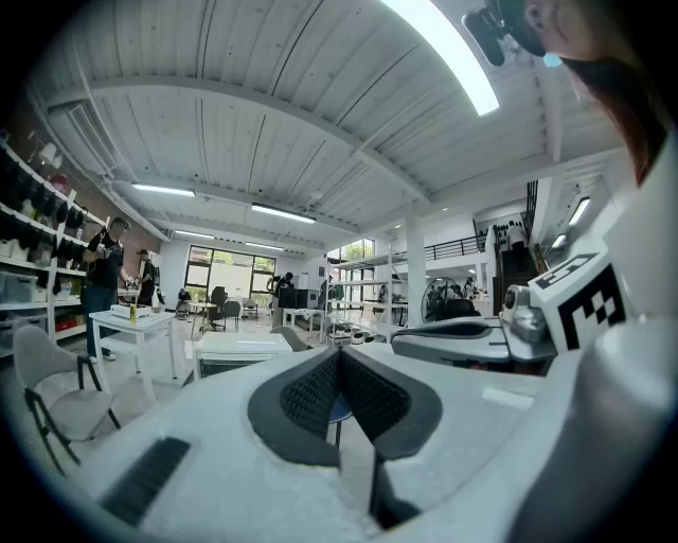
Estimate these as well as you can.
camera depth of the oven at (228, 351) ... 0.53 m
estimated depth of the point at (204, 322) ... 3.21 m
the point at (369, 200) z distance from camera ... 2.92 m
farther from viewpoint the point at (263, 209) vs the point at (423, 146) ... the point at (263, 209)
